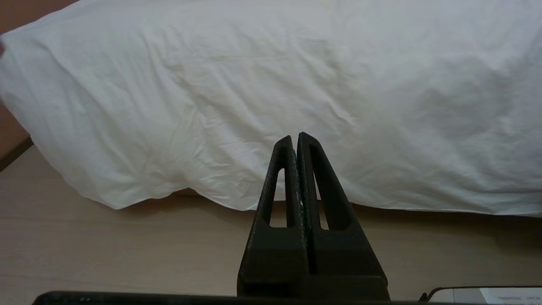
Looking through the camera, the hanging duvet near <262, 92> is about 22.2 inches away.
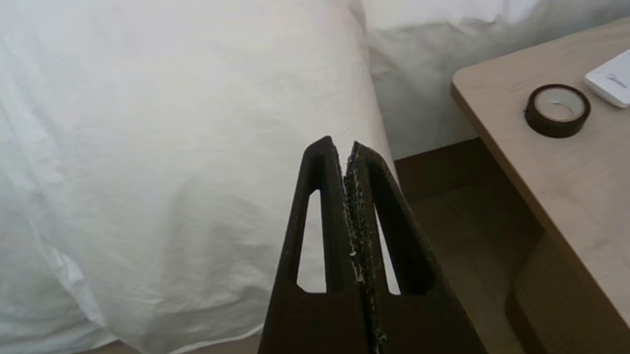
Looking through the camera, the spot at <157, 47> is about 16.3 inches away.
